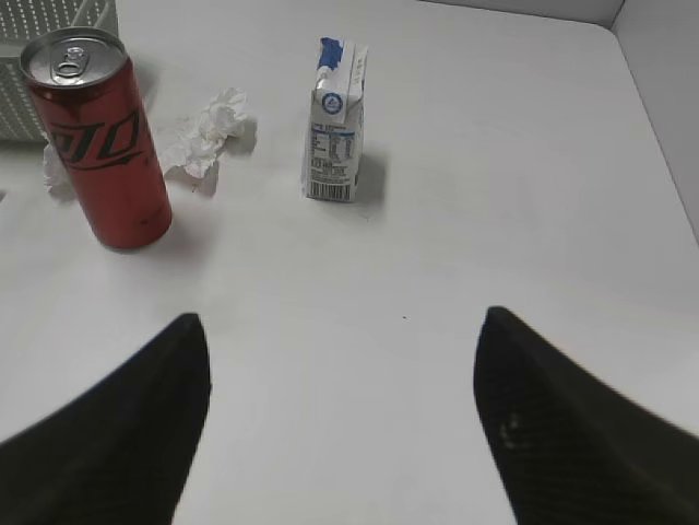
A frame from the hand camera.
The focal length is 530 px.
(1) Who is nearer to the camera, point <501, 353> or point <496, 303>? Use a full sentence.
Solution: Of point <501, 353> and point <496, 303>, the one in front from the camera's view is point <501, 353>.
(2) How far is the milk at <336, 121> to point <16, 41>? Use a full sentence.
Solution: Taking depth into account, the milk at <336, 121> and point <16, 41> are 358 mm apart.
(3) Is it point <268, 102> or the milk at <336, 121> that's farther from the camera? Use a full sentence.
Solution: In terms of distance to the camera, between point <268, 102> and the milk at <336, 121> the larger belongs to point <268, 102>.
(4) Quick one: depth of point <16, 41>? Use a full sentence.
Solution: The scene depth at point <16, 41> is 509 mm.
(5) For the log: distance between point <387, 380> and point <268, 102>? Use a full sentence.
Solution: A straight line from point <387, 380> to point <268, 102> would be 283 mm long.
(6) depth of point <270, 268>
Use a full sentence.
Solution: The photo places point <270, 268> at a depth of 378 mm.
